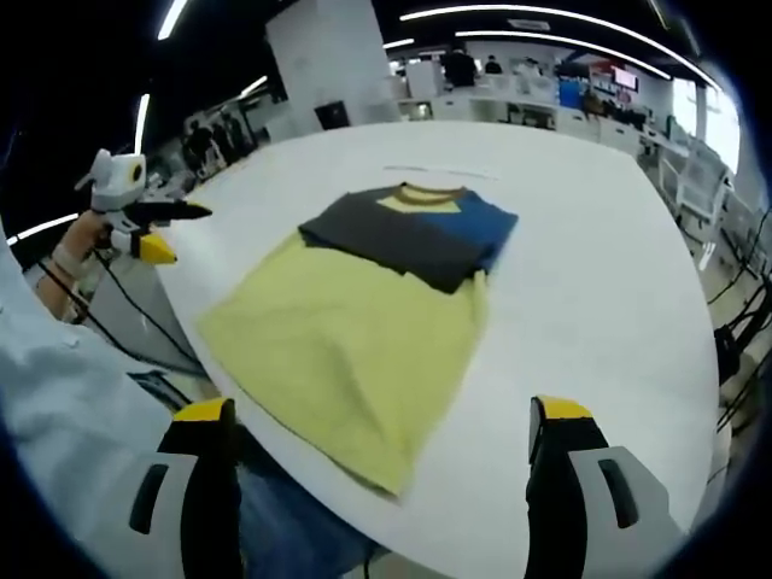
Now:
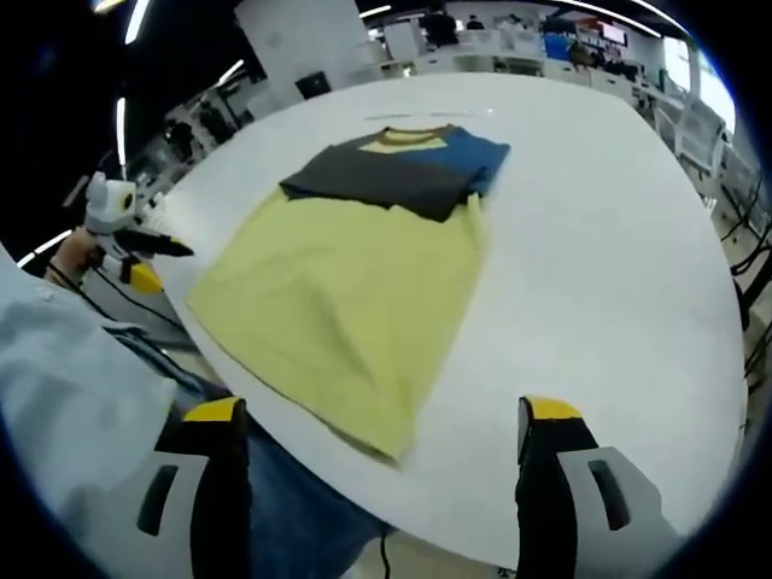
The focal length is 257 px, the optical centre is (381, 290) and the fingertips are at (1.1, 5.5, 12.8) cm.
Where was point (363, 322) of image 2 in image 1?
[373, 381]
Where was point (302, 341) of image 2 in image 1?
[314, 390]
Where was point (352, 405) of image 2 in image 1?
[359, 449]
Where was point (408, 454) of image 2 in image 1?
[408, 492]
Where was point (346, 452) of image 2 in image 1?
[351, 486]
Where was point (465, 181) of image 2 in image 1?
[473, 256]
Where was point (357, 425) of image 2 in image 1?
[362, 464]
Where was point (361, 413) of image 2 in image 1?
[367, 456]
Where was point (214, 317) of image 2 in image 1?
[226, 352]
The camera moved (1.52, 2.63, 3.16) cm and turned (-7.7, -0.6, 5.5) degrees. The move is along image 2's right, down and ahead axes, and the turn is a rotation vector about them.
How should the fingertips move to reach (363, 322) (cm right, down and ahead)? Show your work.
Same point in image 1: (373, 381)
Lens distortion: too large to triangulate
Estimated depth: about 18.8 cm
Right of the camera = (x - centre x) * depth / focal length = (363 - 381) * 18.8 / 257 = -1.3 cm
Down from the camera = (y - centre y) * depth / focal length = (322 - 290) * 18.8 / 257 = 2.3 cm
From the fingertips = (right, down, depth) - fingertips = (-1.3, 2.3, 18.8) - (1.1, 5.5, 12.8) = (-2.4, -3.2, 6.0) cm
Would the fingertips close on that exact spot? no
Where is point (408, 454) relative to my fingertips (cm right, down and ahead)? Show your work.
Same point in image 1: (408, 492)
Lens distortion: too large to triangulate
Estimated depth: about 13.3 cm
Right of the camera: about 1.6 cm
Down from the camera: about 10.0 cm
From the fingertips = (right, down, depth) - fingertips = (1.6, 10.0, 13.3) - (1.1, 5.5, 12.8) = (0.5, 4.5, 0.5) cm
Would the fingertips close on that exact spot? no
